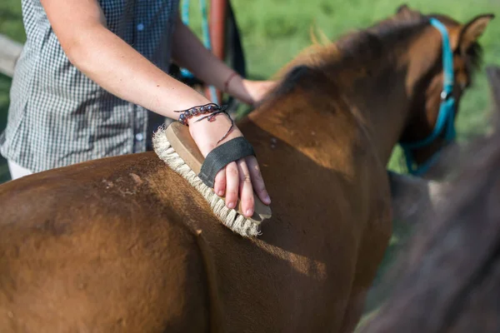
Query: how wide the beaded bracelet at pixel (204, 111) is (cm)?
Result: My estimate is 5.2 cm.
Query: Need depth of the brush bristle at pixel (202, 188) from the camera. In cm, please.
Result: Roughly 112.5 cm.
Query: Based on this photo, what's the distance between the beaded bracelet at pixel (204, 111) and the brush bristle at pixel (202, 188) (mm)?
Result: I'd say 102 mm.
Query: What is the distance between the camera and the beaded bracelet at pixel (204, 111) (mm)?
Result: Looks like 1132 mm.
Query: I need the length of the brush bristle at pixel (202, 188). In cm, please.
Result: Roughly 18.3 cm.
